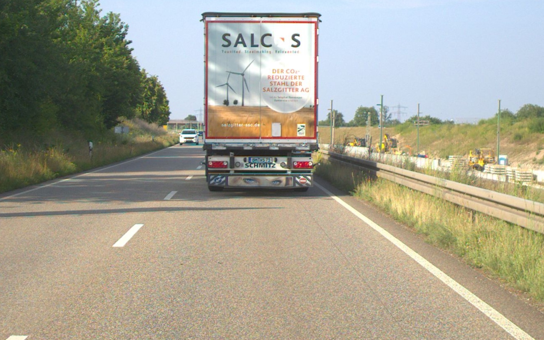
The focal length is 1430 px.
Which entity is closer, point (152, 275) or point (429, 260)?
point (152, 275)

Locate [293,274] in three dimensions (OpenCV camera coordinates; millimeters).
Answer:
(224, 1099, 15143)

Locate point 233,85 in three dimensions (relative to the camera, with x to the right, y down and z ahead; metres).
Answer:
(-0.83, -1.81, 30.81)

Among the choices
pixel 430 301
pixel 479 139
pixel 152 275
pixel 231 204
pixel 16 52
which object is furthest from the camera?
pixel 16 52

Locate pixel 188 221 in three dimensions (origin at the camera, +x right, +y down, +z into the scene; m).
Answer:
(-1.35, 0.83, 23.33)

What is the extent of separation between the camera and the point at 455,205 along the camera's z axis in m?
21.5

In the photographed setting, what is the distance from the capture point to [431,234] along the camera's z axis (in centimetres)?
2067

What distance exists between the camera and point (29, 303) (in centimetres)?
1247

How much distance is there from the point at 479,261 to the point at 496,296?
11.5ft

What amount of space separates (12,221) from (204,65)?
846 cm

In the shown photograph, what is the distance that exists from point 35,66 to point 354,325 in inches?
1864

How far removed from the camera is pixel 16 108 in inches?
2392

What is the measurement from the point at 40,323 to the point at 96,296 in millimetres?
1762

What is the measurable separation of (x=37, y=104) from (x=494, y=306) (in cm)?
5240

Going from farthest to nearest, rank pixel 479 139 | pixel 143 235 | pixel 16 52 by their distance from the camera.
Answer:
1. pixel 16 52
2. pixel 479 139
3. pixel 143 235

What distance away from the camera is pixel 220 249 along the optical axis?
1810 cm

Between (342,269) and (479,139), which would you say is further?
(479,139)

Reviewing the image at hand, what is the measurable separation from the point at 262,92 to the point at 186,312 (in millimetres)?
19008

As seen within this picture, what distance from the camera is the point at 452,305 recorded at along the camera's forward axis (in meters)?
12.5

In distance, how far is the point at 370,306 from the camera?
1248 centimetres

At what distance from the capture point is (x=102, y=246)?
1851cm

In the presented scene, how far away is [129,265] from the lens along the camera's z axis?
52.2 ft

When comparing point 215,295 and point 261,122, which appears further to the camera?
point 261,122
